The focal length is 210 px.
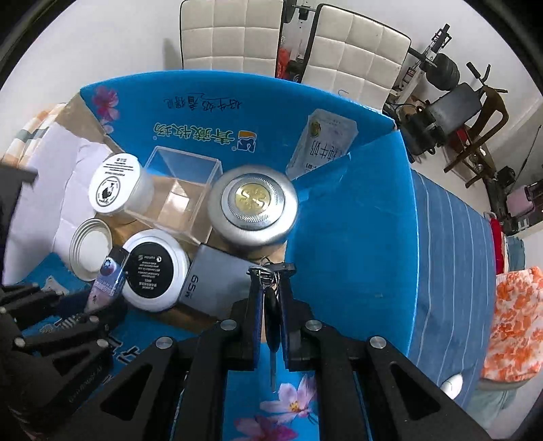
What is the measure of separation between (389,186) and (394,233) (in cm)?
3.5

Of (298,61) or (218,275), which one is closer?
(218,275)

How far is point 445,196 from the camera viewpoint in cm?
25.7

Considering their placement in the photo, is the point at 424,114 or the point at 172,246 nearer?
the point at 172,246

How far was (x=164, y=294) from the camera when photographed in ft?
0.51

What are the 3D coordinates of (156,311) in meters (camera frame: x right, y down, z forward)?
(-0.096, 0.069, 0.151)

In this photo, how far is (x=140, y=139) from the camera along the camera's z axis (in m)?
0.18

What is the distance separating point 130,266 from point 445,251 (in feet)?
1.27

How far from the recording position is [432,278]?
21.3 cm

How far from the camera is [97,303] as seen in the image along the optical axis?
103mm

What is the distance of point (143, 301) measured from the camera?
0.15m

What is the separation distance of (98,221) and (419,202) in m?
0.40

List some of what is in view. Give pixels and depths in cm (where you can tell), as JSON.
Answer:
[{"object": "blue cardboard box", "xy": [356, 236], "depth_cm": 13.8}, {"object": "blue striped bed cover", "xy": [451, 257]}]

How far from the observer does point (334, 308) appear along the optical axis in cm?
13.3

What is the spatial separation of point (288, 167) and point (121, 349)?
0.21 m

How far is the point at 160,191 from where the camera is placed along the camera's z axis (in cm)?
20.6

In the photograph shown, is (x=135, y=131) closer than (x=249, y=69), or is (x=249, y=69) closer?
(x=135, y=131)

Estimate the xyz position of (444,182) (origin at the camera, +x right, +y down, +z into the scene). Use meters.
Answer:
(1.464, -0.403, 1.260)
